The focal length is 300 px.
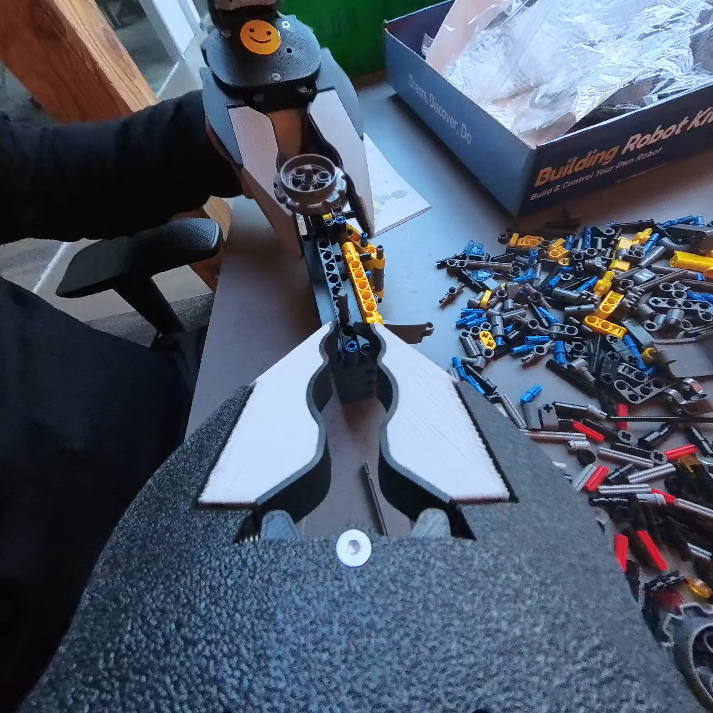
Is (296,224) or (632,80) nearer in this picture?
(296,224)

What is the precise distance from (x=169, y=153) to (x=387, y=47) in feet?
0.985

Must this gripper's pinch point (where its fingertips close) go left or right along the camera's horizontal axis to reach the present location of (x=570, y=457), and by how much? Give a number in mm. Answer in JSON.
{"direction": "right", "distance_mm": 122}

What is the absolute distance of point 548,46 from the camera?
0.309 m

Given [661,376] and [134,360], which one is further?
[134,360]

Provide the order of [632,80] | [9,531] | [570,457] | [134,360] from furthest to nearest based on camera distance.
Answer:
[134,360], [632,80], [9,531], [570,457]

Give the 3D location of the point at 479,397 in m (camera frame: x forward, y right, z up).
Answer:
(0.091, 0.038, -0.012)

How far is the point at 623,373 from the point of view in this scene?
0.178 metres

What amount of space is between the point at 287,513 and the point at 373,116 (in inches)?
19.13

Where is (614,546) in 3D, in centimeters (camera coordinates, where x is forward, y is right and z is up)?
(14.8, 12.7, -9.4)

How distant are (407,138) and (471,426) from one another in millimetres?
393

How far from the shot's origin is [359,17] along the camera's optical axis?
40.5 cm

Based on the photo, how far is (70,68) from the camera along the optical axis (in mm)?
632

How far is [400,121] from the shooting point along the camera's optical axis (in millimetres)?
378

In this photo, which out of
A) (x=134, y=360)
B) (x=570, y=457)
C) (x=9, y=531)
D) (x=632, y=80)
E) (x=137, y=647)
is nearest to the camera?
(x=137, y=647)

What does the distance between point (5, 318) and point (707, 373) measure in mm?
500

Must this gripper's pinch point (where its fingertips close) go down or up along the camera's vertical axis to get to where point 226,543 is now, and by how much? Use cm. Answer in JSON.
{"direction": "down", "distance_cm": 4.9}

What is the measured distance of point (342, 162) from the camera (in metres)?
0.197

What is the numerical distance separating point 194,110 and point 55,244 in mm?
2507

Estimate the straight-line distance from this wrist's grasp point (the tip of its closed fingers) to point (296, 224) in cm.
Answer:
8.5

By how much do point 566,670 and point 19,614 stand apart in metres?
0.333

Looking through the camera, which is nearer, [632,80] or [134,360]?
[632,80]

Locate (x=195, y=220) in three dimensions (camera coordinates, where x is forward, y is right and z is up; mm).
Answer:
(413, -222, 187)

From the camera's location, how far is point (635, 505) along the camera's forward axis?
149mm

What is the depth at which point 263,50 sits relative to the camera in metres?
0.194

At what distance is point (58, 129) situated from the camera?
292mm

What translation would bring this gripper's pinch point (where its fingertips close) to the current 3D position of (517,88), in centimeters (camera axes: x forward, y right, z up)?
(18.0, 17.9, 28.5)
